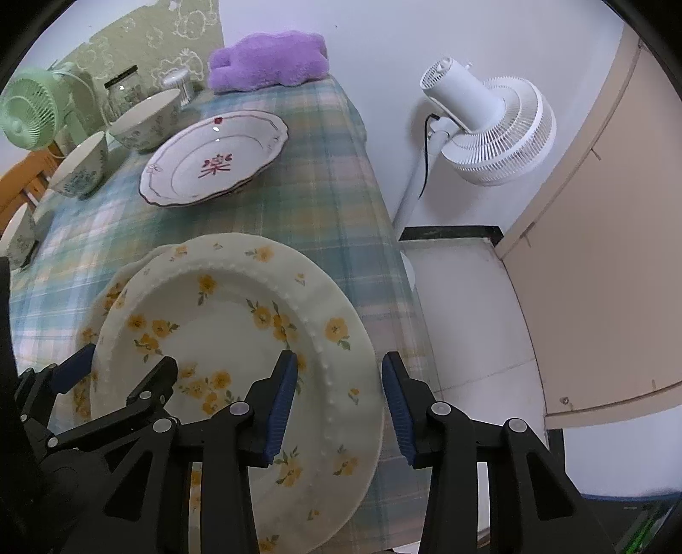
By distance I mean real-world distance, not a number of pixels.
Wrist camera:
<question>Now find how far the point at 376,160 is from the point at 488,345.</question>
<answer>80.1 cm</answer>
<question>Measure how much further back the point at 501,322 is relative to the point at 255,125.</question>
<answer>69.2 cm</answer>
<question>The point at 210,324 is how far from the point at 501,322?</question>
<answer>111.0 cm</answer>
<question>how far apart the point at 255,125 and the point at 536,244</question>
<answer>106.1 cm</answer>
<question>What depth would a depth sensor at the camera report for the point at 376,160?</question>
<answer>67.8 cm</answer>
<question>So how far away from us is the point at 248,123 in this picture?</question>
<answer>26.0 cm</answer>
